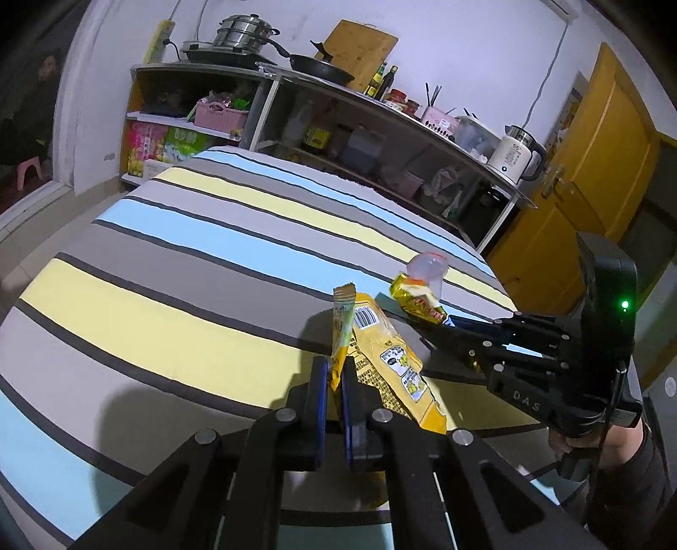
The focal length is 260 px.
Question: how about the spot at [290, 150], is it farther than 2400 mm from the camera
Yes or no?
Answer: No

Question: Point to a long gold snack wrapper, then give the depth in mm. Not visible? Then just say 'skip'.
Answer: [417, 298], 200 mm

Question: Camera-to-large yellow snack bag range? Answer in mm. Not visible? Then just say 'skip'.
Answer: From the viewpoint of this photo, the large yellow snack bag is 165 mm away.

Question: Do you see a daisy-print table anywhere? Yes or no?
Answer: No

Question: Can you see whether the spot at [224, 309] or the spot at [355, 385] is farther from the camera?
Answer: Between the spot at [224, 309] and the spot at [355, 385], the one lying at greater depth is the spot at [224, 309].

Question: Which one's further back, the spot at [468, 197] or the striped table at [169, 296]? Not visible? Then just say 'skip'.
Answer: Checking the spot at [468, 197] against the striped table at [169, 296], the farther from the camera turns out to be the spot at [468, 197].

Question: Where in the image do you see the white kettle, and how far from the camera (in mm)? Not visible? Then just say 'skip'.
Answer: [514, 159], 701 mm

